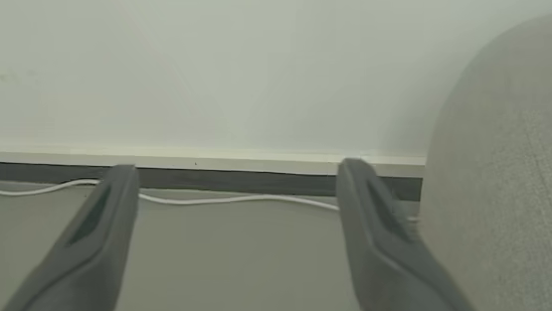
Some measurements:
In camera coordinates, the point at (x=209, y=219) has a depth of 0.70 metres.
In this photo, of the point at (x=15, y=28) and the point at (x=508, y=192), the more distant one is the point at (x=15, y=28).
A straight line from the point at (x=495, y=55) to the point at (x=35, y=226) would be 0.66 metres long.
